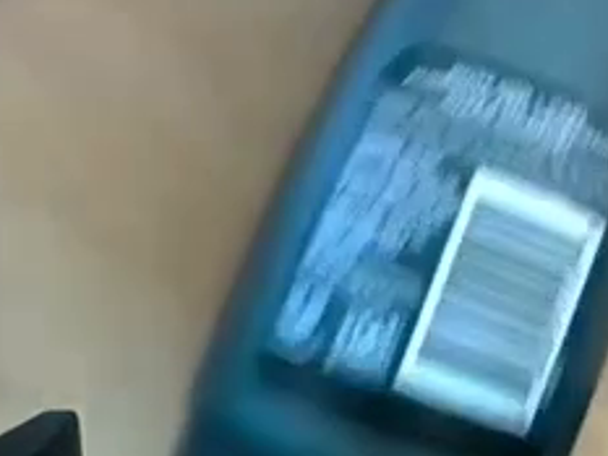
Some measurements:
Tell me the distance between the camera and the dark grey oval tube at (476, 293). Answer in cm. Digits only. 8.6
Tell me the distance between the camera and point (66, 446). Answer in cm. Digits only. 9.8
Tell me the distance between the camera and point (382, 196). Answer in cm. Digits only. 8.8
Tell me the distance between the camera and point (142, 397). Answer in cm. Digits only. 13.1
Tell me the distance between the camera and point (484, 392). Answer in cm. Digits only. 8.6
